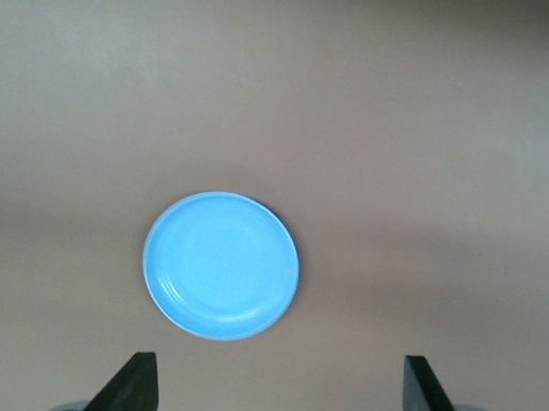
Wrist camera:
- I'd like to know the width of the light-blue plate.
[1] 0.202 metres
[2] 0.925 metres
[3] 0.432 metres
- [1] 0.202 metres
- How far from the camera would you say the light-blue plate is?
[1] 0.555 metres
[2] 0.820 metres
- [1] 0.555 metres
